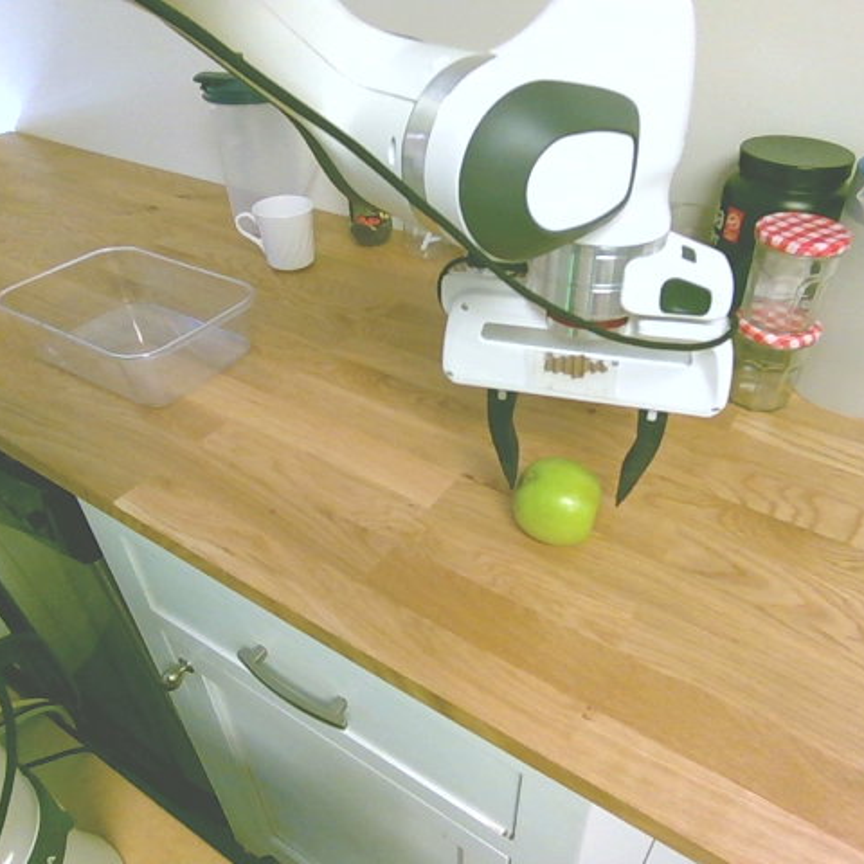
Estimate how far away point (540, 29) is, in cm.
33.8
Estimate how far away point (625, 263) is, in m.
0.412
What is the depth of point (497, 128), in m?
0.311
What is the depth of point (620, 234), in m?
0.403
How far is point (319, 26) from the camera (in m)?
0.351
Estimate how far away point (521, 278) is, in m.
0.473
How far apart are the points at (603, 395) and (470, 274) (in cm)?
12.4
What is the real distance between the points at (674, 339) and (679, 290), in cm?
4.5
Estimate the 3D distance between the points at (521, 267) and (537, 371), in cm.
7.3
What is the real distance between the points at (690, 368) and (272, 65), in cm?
30.3
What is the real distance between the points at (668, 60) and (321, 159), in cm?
19.6
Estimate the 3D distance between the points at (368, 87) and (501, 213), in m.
0.112
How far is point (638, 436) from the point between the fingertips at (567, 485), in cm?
8.0
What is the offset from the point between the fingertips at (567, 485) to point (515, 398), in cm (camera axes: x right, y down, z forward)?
-4.6, -6.7, -4.7
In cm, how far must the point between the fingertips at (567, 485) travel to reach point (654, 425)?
9.5
